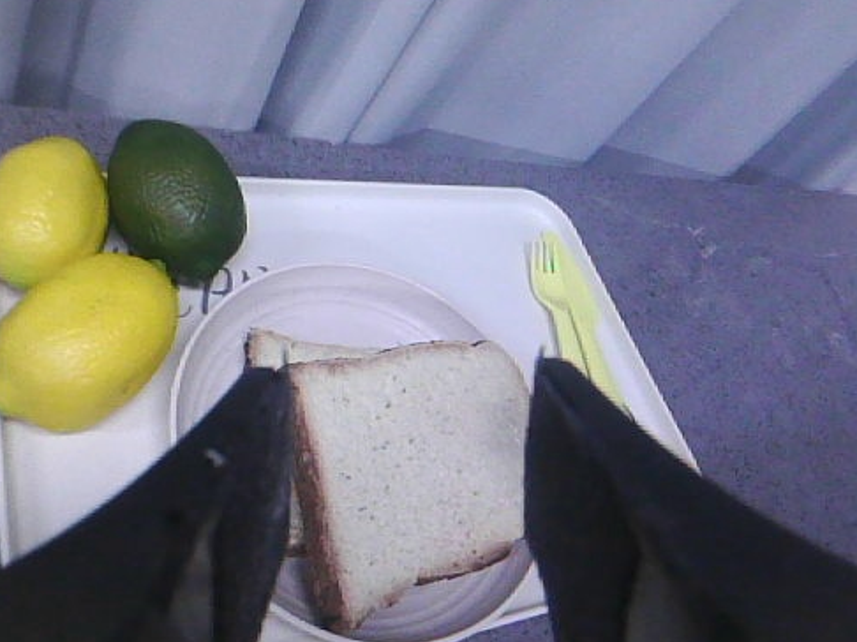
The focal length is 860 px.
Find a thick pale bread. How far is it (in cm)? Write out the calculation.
Pixel: (411, 431)
Edges: (399, 348), (432, 577)
Size in the image = √((432 − 399)² + (577 − 348)²) = 231 px
Physical size ≈ 10.1 cm
Depth = focal length × physical size / size in the image = 860 × 10.1 / 231 = 37.6 cm
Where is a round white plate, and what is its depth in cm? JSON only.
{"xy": [325, 304], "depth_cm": 48.7}
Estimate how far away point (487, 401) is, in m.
0.429
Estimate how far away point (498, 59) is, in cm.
59.8
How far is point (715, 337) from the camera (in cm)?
62.9
